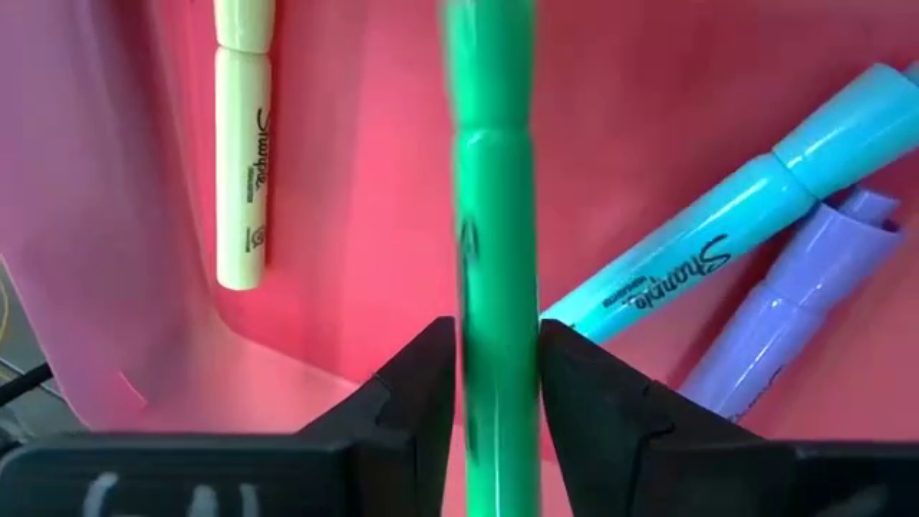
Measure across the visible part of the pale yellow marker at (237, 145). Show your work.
Physical size ≈ 1.6 cm
Edges: (216, 145), (267, 145)
Apparent size = 267 - 216 = 51 px
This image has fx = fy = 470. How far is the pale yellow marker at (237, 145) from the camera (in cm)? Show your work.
Depth = focal length · physical size / apparent size = 470 · 1.6 / 51 = 14.7 cm
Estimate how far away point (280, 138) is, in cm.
16.6
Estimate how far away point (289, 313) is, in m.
0.204
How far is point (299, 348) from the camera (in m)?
0.212
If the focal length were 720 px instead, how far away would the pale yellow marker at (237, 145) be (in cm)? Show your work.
Depth = focal length · physical size / apparent size = 720 · 1.6 / 51 = 22.6 cm
